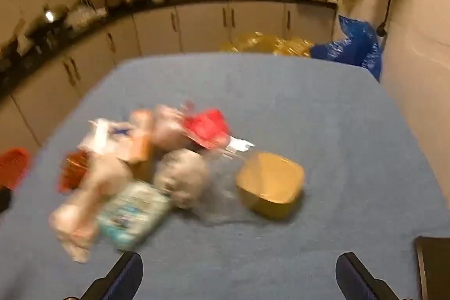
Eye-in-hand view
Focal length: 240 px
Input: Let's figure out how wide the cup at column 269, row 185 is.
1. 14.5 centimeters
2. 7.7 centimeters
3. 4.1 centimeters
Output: 2.
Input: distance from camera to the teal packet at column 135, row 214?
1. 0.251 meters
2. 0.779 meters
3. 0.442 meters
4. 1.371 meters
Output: 1.
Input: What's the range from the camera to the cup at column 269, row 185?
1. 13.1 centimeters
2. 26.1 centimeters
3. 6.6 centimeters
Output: 2.
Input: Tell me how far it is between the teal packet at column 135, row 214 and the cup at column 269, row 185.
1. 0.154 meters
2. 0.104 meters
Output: 1.
